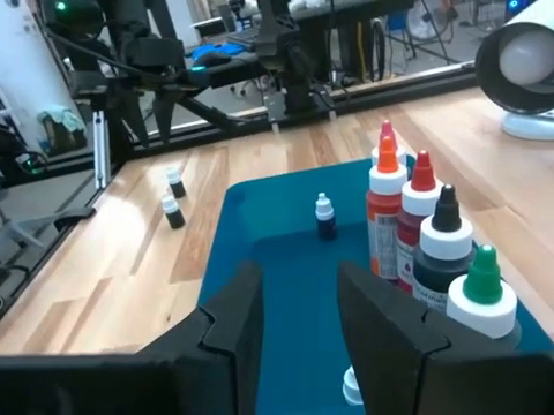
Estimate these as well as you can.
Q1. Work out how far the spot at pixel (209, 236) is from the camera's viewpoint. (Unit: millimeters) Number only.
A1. 442

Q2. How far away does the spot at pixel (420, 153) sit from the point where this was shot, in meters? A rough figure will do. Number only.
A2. 0.24

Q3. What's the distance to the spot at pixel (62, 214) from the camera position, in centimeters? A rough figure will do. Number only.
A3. 56

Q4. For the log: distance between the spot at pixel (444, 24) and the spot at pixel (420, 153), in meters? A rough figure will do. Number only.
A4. 4.62

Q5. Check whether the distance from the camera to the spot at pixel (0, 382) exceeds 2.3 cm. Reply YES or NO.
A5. YES

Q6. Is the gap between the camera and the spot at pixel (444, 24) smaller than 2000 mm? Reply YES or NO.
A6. NO

